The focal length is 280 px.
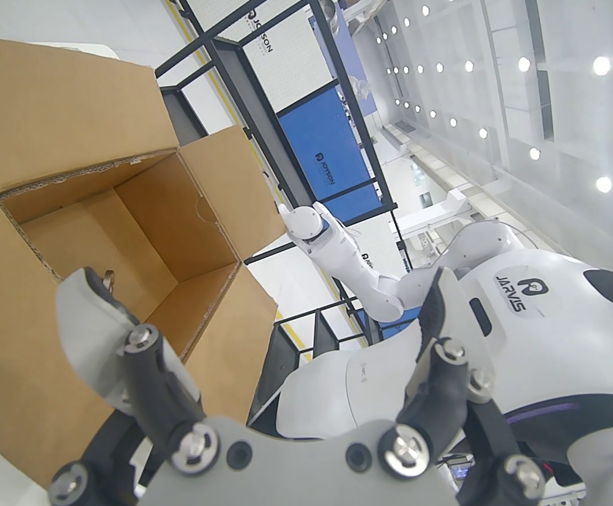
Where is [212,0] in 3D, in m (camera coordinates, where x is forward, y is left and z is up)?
(2.421, 0.846, 2.273)

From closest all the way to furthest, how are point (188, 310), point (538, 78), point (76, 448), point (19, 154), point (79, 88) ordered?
point (76, 448) < point (19, 154) < point (79, 88) < point (188, 310) < point (538, 78)

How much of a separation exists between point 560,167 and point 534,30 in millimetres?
2057

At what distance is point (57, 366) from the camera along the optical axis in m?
0.185

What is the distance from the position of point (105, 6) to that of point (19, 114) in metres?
2.157

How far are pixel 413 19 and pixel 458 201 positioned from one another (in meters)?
3.793

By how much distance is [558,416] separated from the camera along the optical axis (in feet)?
0.982

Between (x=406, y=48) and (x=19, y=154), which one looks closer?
(x=19, y=154)

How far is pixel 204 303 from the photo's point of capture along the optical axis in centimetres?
43.3

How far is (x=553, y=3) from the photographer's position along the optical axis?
3.344 meters

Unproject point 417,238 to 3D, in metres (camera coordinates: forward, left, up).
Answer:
(5.806, -2.286, 0.306)

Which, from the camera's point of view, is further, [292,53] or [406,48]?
[406,48]

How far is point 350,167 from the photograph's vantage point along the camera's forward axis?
3.123 metres

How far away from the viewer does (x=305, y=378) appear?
611 millimetres

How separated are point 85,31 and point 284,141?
1.253 metres

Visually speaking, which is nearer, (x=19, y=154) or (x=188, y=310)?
(x=19, y=154)

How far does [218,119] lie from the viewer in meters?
2.537

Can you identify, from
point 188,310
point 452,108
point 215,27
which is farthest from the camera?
point 452,108

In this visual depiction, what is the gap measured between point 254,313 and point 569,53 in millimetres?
5427

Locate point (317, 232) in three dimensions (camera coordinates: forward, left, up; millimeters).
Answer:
(648, -25, 46)

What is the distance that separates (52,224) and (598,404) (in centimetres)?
70.7

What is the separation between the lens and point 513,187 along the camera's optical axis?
17.059 ft

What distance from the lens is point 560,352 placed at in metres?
0.308
